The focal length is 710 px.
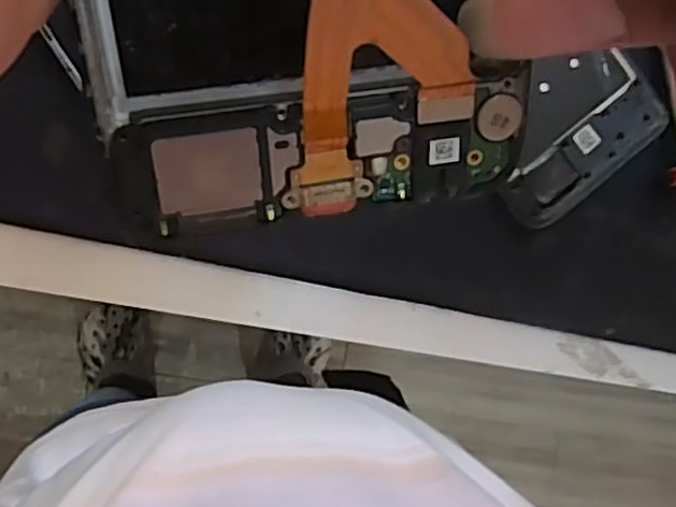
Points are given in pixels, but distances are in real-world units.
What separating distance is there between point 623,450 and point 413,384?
52.2 centimetres

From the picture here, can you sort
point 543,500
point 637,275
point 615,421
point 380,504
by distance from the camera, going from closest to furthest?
point 380,504 < point 637,275 < point 543,500 < point 615,421

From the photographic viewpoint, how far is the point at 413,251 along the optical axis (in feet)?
0.876

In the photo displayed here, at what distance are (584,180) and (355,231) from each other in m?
0.088

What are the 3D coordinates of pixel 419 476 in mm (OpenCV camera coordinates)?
(31, 84, 271)

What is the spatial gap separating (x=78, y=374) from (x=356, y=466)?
1.044 m

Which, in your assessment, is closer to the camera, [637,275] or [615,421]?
[637,275]

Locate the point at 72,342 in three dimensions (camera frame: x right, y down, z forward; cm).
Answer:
(-46.0, 15.4, 120.3)

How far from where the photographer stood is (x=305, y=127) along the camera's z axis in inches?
4.42

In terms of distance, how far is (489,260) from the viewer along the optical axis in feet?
0.894

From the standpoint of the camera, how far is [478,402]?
4.639 ft

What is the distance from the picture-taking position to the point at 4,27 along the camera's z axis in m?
0.087

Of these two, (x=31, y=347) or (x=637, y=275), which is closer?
(x=637, y=275)

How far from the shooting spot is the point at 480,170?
0.410 ft

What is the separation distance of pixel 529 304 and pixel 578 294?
0.020m

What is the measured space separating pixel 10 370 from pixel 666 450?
1.334 meters

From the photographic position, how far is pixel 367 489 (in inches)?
10.28

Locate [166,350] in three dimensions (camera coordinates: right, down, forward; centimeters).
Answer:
(-30.8, 17.4, 125.6)

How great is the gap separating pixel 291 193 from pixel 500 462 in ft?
4.485

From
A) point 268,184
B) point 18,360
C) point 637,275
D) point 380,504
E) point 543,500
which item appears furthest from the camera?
point 543,500

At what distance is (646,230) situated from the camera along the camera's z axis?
0.282 meters

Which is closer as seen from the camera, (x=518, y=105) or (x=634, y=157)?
(x=518, y=105)

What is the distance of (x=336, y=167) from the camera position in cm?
11.7
